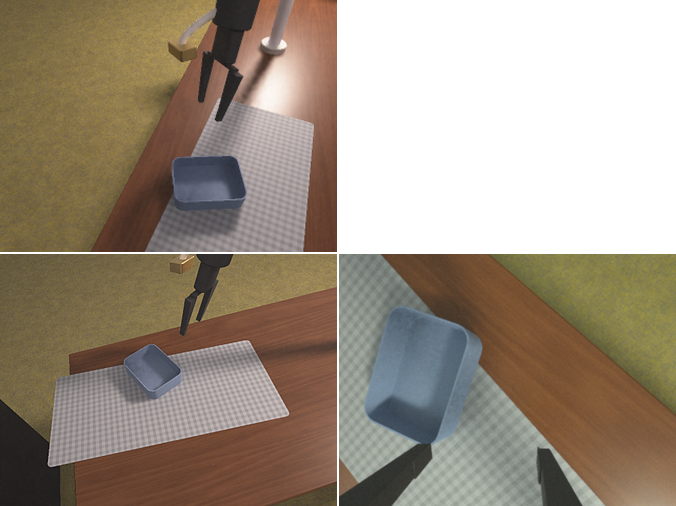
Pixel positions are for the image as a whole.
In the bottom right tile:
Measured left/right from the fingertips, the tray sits 4.3 inches to the left.
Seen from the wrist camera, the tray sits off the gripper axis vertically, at 1.2 inches up.
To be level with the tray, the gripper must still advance 5.1 inches.
